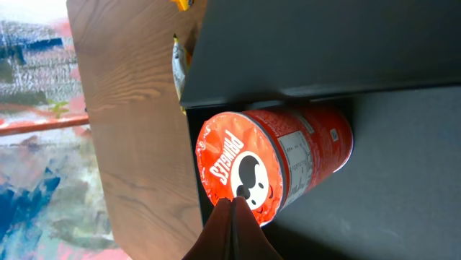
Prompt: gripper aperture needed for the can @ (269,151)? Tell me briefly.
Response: To fit around the can @ (269,151), the fingers should spread 57mm.

